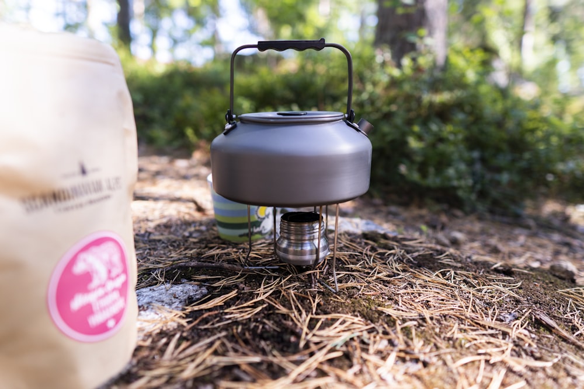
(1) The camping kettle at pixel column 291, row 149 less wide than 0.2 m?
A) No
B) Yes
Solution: B) Yes
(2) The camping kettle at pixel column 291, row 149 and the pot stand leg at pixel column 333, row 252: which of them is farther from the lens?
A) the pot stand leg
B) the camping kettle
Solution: A) the pot stand leg
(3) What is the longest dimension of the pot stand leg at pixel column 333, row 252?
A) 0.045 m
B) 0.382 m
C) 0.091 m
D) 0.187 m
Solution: C) 0.091 m
